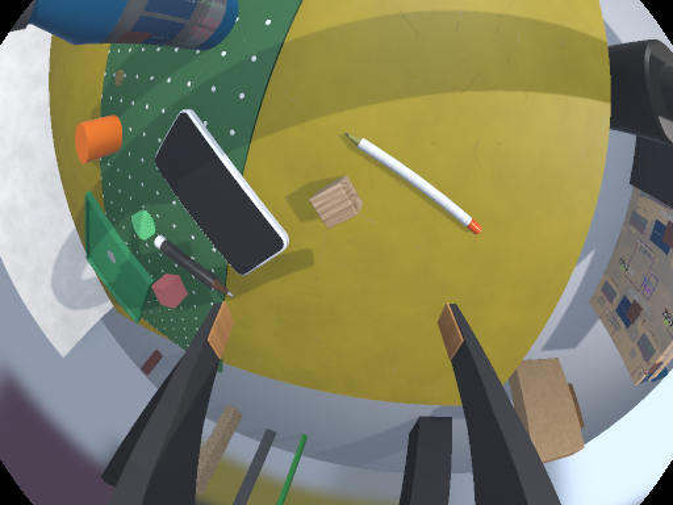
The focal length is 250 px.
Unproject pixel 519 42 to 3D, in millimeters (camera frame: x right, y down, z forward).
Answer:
(114, -130, 81)

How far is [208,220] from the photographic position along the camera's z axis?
0.193 m

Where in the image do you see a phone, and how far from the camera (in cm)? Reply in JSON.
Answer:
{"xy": [218, 196], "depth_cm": 17.8}

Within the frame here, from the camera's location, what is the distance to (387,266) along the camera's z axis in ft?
0.610

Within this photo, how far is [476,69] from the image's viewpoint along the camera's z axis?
0.332ft

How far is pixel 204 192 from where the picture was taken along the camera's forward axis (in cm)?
17.9

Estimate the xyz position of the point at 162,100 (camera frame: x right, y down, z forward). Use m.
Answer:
(-0.156, -0.136, 0.151)

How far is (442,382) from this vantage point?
0.247 meters

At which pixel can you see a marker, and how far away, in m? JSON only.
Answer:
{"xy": [189, 264], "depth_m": 0.226}

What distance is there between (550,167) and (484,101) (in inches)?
2.55

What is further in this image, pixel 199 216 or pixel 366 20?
pixel 199 216

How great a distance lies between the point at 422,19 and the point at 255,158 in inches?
5.92

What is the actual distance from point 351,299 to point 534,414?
1275mm

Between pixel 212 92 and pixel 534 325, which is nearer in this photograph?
pixel 212 92

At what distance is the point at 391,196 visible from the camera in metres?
0.158

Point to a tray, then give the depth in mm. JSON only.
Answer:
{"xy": [120, 266], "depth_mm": 302}

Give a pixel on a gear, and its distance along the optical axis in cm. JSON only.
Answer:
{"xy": [143, 225], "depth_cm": 21.6}

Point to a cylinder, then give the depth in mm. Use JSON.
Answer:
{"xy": [97, 138], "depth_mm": 147}

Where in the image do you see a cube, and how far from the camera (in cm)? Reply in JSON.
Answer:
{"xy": [337, 201], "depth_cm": 14.5}

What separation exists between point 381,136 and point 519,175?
0.097 m

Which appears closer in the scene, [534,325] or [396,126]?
[396,126]

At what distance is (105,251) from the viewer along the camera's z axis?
0.300 meters

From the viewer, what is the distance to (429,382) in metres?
0.252
